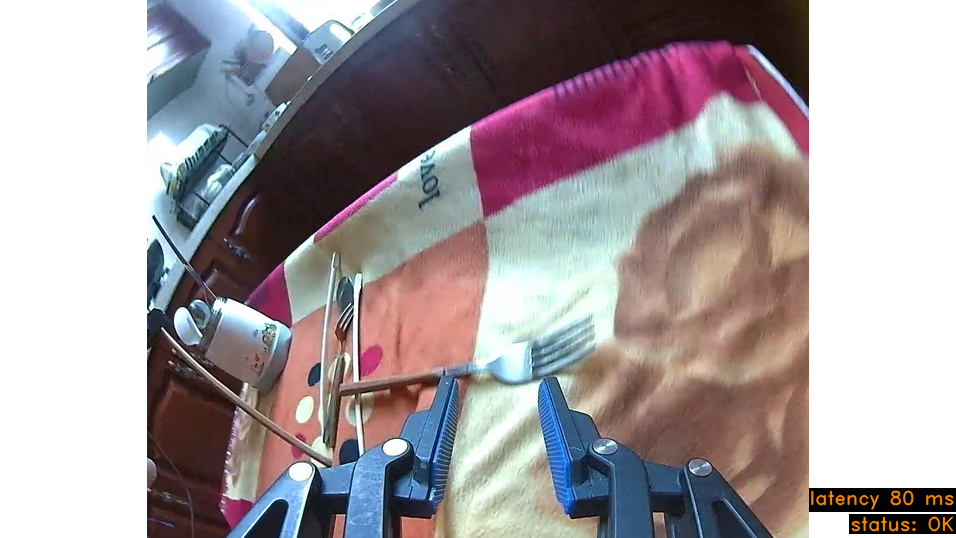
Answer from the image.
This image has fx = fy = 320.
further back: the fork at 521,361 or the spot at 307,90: the spot at 307,90
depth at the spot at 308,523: 0.05 m
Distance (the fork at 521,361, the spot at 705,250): 0.12 m
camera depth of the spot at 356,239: 0.33 m
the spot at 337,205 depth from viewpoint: 1.20 m
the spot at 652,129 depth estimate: 0.18 m
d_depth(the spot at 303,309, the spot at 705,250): 0.25 m
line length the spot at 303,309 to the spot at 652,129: 0.44 m
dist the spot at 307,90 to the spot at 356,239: 0.83 m
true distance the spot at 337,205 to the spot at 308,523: 1.32 m
